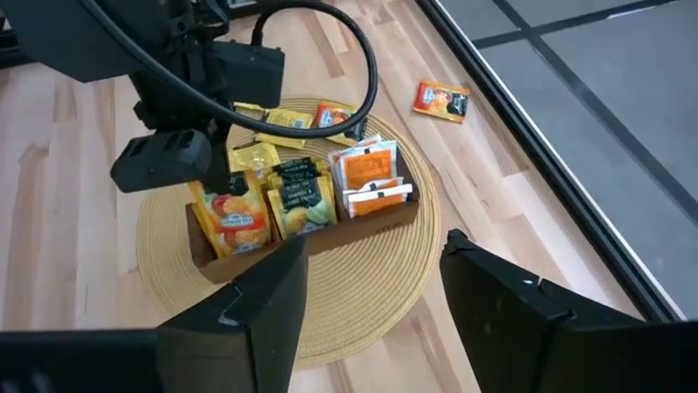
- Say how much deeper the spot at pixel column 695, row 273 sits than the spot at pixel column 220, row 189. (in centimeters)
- 93.4 centimetres.
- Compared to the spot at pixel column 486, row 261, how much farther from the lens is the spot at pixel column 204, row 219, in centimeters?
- 28.5 centimetres.
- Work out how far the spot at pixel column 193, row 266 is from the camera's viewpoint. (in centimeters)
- 40.8 centimetres.
